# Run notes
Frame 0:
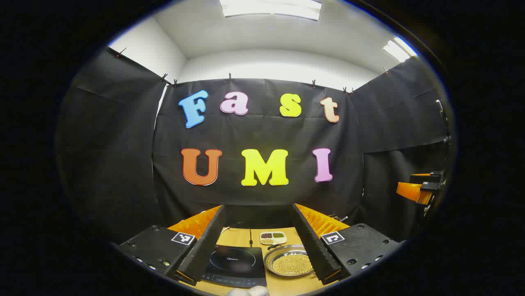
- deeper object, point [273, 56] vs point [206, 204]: point [273, 56]
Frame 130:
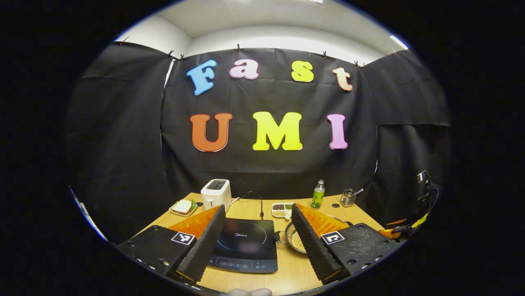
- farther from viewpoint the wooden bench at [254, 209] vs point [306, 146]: point [306, 146]
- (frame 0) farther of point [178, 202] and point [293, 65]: point [293, 65]
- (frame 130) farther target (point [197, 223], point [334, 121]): point [334, 121]
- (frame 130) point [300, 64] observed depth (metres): 0.782
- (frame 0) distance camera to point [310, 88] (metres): 1.011
